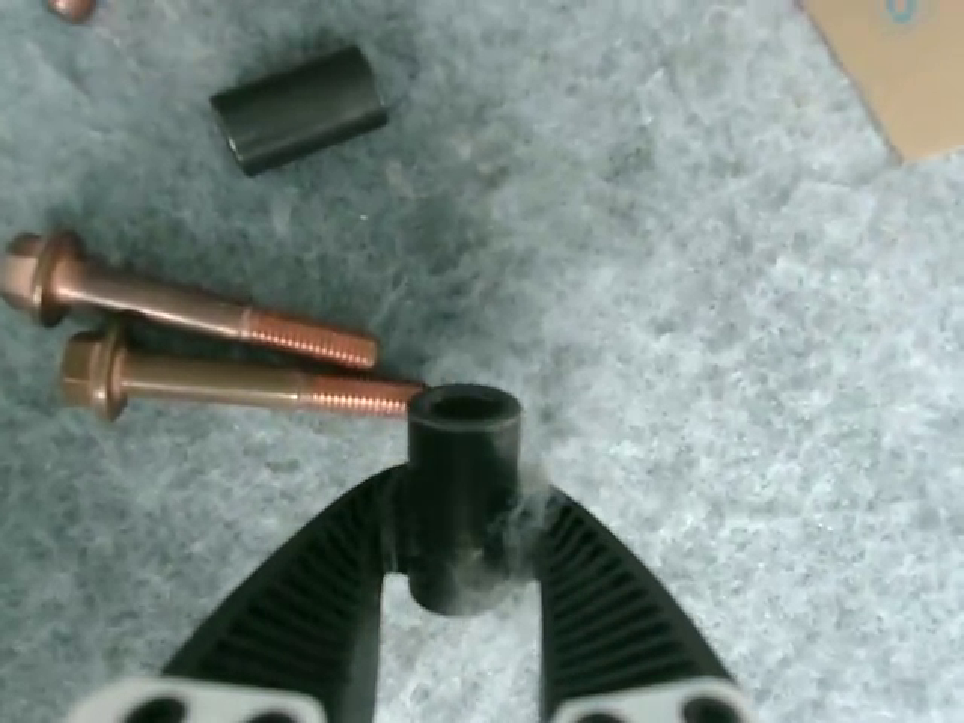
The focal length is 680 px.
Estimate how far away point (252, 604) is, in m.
0.085
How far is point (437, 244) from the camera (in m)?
0.160
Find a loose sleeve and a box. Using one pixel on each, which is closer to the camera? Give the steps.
Loose sleeve: pixel (298, 110), depth ≈ 14.1 cm
Box: pixel (904, 62), depth ≈ 16.6 cm
Compare the depths: 14.1 < 16.6
Closer: loose sleeve
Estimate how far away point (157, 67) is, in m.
0.149
